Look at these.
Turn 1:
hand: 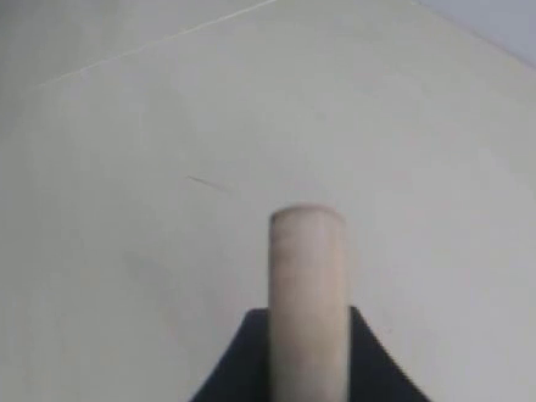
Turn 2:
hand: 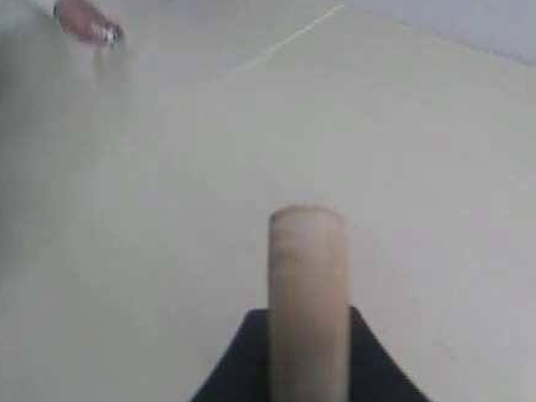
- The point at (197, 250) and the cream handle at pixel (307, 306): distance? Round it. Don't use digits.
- Fifty-six centimetres
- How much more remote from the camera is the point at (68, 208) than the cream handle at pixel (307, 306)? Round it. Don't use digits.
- Seventy-seven centimetres
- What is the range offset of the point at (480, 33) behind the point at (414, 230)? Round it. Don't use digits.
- Fifteen centimetres
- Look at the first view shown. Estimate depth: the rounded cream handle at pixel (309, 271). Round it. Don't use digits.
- Nine centimetres
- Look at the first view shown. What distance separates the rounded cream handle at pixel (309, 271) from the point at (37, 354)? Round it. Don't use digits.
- Forty-five centimetres
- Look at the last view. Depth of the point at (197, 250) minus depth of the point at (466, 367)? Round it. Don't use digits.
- Twenty-four centimetres
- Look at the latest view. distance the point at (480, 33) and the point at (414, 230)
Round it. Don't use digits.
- Twenty-eight centimetres
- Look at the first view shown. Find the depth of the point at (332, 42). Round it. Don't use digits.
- Seventy-five centimetres
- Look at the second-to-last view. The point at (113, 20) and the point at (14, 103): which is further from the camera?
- The point at (113, 20)
